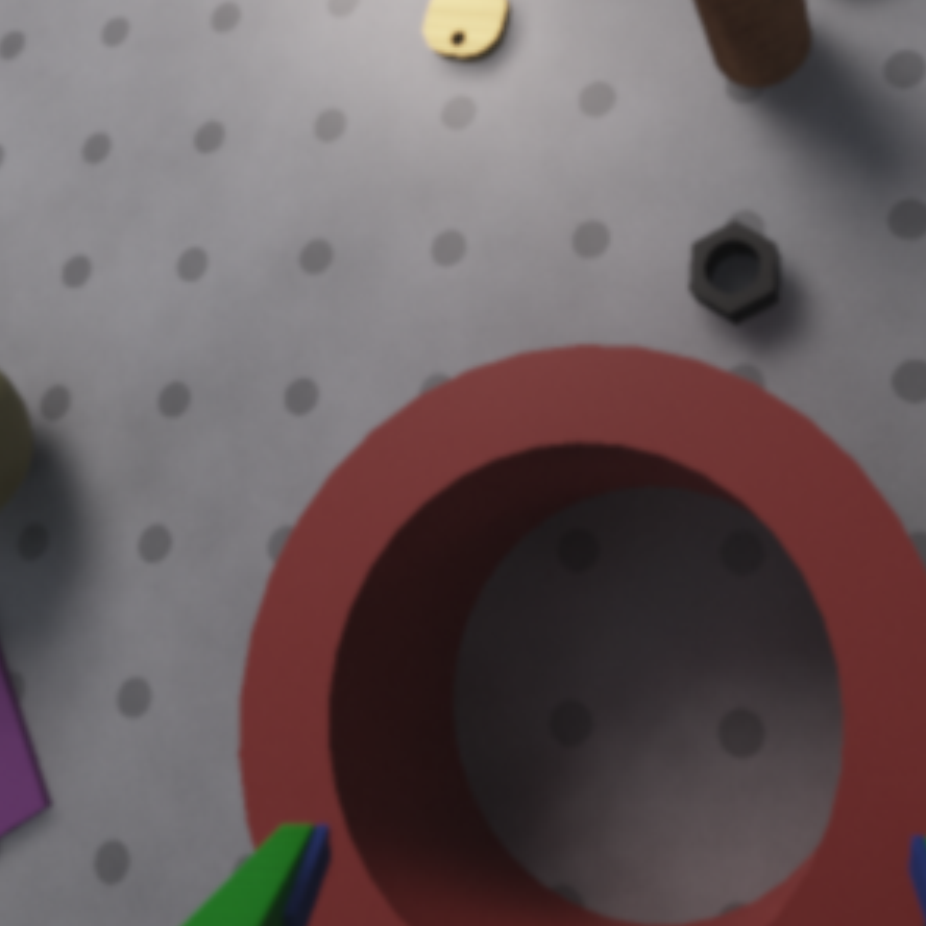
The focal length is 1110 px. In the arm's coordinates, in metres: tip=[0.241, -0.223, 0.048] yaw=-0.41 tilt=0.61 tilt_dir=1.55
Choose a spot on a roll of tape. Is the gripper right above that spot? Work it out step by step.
Roll of tape: at (411, 821)
Going straight down, the gripper lands at: (714, 785)
Offset right in the picture ≈ -0.045 m
Offset up in the picture ≈ -0.004 m
Picture right, in the arm's axes = (cos(yaw), sin(yaw)) = (cos(-0.41), sin(-0.41)) = (0.917, -0.399)
Picture up, in the arm's axes = (-sin(yaw), cos(yaw)) = (0.399, 0.917)
Move = offset right × picture right + offset up × picture up = -0.045 × (0.917, -0.399) + (-0.004) × (0.399, 0.917) = (-0.043, 0.014) m
Target = tip + move = (0.241, -0.223) + (-0.043, 0.014) = (0.198, -0.209) m
Distance to move = √((-0.043)² + 0.014²) = 0.045 m
Lined up (within 0.02 m)? 0.045 ≥ 0.02, so no
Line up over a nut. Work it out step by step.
Nut: at (724, 248)
Going straight down, the gripper lands at: (714, 785)
Offset right in the picture ≈ 0.003 m
Offset up in the picture ≈ 0.097 m
Picture right, in the arm's axes = (cos(yaw), sin(yaw)) = (cos(-0.41), sin(-0.41)) = (0.917, -0.399)
Picture up, in the arm's axes = (-sin(yaw), cos(yaw)) = (0.399, 0.917)
Move = offset right × picture right + offset up × picture up = 0.003 × (0.917, -0.399) + 0.097 × (0.399, 0.917) = (0.041, 0.088) m
Target = tip + move = (0.241, -0.223) + (0.041, 0.088) = (0.282, -0.135) m
Distance to move = √(0.041² + 0.088²) = 0.097 m
Already lined up (within 0.02 m)? 0.097 ≥ 0.02, so no
